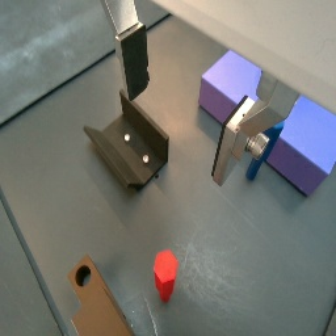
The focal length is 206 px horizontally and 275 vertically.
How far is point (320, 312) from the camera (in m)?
0.260
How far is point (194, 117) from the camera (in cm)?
40.6
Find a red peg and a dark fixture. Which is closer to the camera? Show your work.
Red peg: pixel (164, 273), depth ~ 18.4 cm
Dark fixture: pixel (129, 147), depth ~ 36.4 cm
Comparison: 18.4 < 36.4
Answer: red peg
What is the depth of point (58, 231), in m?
0.306
